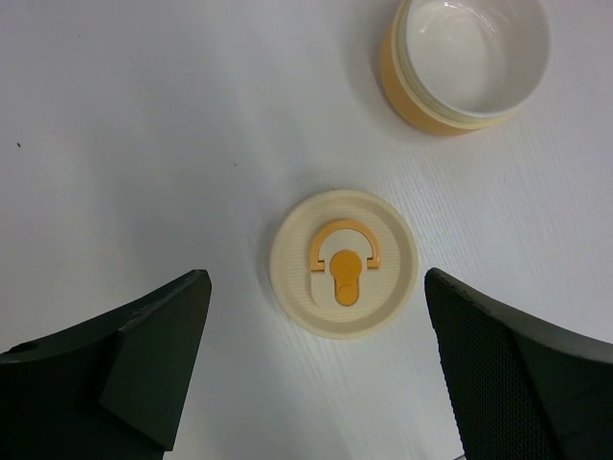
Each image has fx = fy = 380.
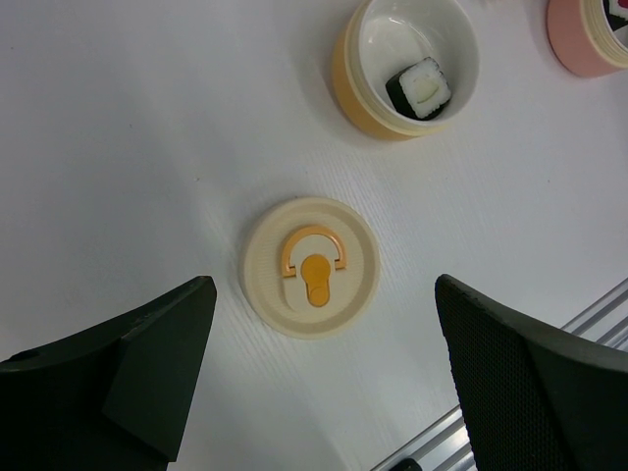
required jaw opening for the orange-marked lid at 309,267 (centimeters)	12
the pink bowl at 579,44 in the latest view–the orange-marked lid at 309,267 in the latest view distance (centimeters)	35
